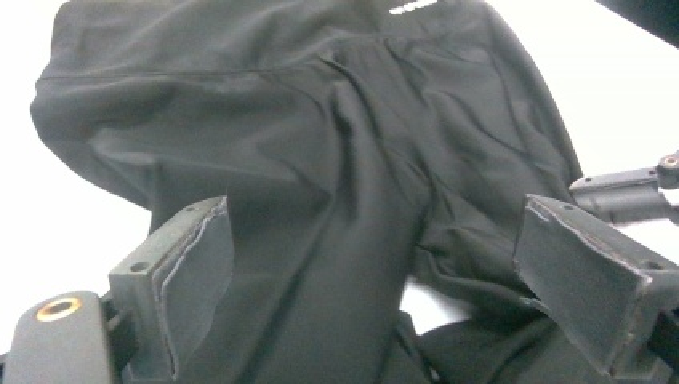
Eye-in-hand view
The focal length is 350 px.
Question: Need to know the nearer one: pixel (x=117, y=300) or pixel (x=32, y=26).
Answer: pixel (x=117, y=300)

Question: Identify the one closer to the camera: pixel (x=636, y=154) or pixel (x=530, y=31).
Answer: pixel (x=636, y=154)

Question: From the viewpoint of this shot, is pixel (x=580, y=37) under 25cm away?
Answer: No.

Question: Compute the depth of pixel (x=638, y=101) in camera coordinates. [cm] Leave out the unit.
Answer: 31.5

